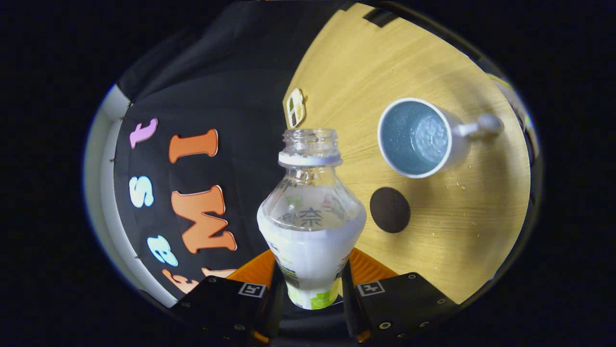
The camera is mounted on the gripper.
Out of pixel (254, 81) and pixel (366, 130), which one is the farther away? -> I'd go with pixel (254, 81).
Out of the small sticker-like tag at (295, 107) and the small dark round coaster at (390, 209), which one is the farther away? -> I'd go with the small sticker-like tag.
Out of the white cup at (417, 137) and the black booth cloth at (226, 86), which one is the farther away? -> I'd go with the black booth cloth.
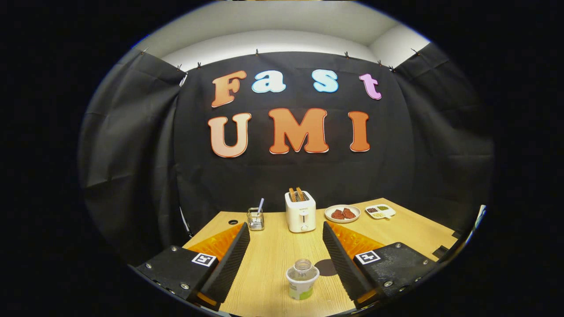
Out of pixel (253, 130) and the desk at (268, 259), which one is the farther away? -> I'd go with pixel (253, 130).
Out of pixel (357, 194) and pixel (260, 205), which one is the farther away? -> I'd go with pixel (357, 194).
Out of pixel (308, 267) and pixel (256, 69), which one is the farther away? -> I'd go with pixel (256, 69).
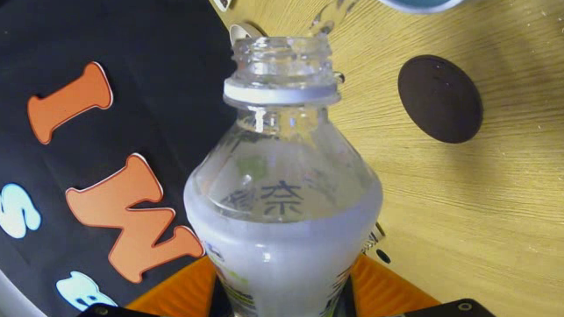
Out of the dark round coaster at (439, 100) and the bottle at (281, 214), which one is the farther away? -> I'd go with the dark round coaster.
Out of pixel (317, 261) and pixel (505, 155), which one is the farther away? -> I'd go with pixel (505, 155).
